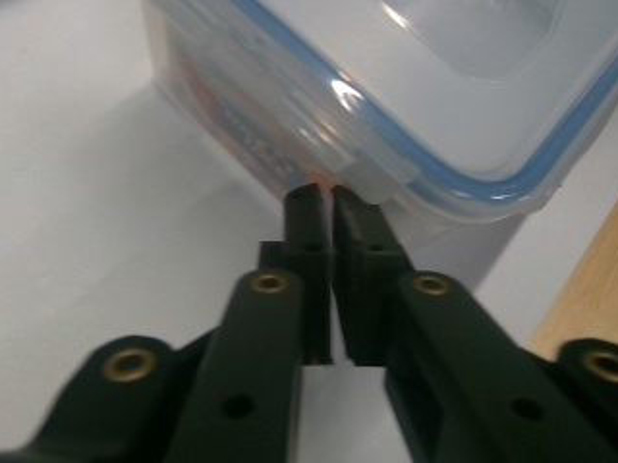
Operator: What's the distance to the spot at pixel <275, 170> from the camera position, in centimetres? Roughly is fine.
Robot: About 13 cm.
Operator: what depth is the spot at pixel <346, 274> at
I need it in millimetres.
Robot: About 89 mm.
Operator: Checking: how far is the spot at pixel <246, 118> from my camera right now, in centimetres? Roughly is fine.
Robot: About 11 cm.
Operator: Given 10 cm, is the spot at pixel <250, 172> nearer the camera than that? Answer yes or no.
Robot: No.
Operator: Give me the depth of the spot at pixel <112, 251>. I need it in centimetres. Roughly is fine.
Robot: About 12 cm.
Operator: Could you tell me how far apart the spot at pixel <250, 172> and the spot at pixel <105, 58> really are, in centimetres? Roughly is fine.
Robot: About 7 cm.
